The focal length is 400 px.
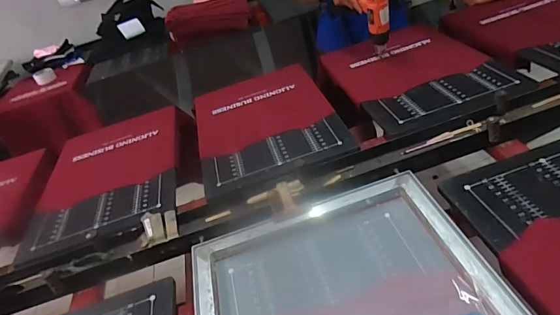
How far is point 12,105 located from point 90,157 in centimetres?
73.2

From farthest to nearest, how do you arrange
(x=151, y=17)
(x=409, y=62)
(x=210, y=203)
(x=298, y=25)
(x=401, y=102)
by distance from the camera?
(x=298, y=25) → (x=151, y=17) → (x=409, y=62) → (x=401, y=102) → (x=210, y=203)

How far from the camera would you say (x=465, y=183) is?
2.529ft

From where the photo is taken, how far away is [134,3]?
195.5 centimetres

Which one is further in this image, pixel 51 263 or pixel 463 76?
pixel 463 76

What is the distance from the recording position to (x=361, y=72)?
1243 millimetres

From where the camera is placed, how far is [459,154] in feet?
2.736

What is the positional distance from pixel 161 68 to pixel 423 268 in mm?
2097

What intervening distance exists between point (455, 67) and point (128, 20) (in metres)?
1.523

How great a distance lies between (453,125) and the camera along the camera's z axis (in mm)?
901

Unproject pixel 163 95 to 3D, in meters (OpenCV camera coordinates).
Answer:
(-0.738, -0.395, 2.509)

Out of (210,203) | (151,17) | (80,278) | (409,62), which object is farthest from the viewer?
(151,17)

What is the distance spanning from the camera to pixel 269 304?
0.680 m

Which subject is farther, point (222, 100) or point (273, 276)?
point (222, 100)

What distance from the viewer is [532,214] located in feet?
2.241

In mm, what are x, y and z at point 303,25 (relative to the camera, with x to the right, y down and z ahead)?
(138, -789, 2363)

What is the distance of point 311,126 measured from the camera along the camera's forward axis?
1068 millimetres

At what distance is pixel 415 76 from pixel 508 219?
0.567 metres

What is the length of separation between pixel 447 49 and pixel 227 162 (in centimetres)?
74.0

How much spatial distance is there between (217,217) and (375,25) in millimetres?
747

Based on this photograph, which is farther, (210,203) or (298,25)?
(298,25)

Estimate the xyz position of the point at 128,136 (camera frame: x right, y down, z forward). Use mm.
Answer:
(-492, -67, 1289)

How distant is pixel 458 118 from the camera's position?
0.904 meters
